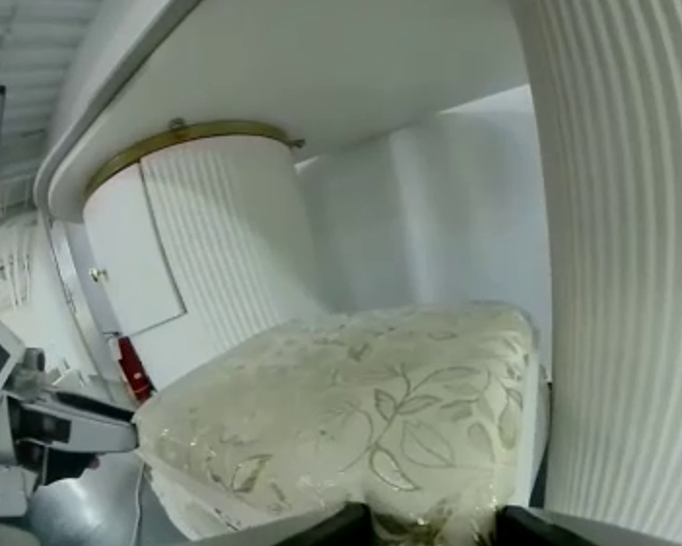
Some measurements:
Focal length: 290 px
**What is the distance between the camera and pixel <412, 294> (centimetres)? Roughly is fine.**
Approximately 69 cm.

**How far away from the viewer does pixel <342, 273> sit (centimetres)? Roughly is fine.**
I'd say 73 cm.

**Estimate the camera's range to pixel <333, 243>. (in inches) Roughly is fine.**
About 28 in from the camera.

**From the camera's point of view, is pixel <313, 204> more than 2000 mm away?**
No

